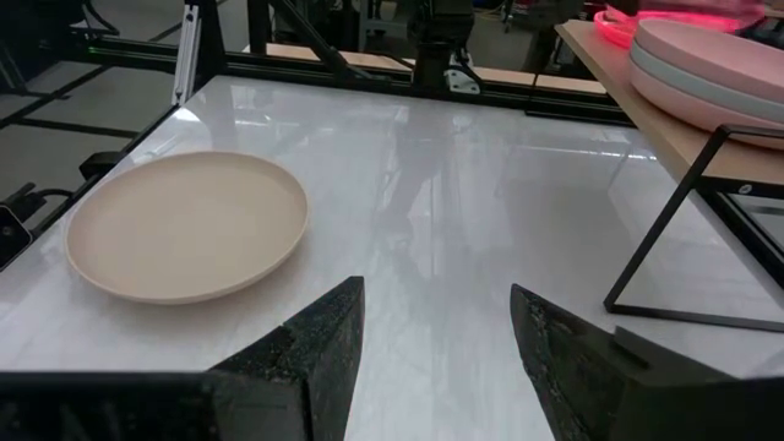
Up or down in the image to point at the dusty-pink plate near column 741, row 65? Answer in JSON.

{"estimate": "up"}

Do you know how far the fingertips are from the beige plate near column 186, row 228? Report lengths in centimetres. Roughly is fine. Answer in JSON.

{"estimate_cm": 33}

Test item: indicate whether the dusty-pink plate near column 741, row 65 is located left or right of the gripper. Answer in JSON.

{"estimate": "right"}

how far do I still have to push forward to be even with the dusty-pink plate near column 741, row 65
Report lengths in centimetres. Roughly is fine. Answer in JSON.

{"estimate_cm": 20}

